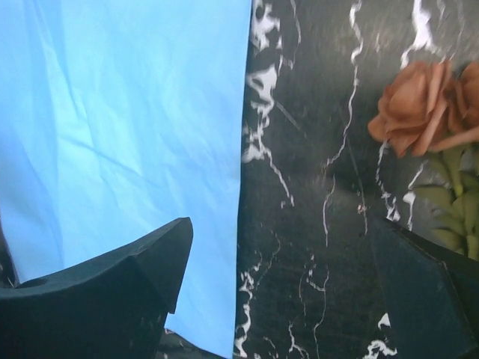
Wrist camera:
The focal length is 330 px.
jaw tip to the paper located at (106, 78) distance:
19 cm
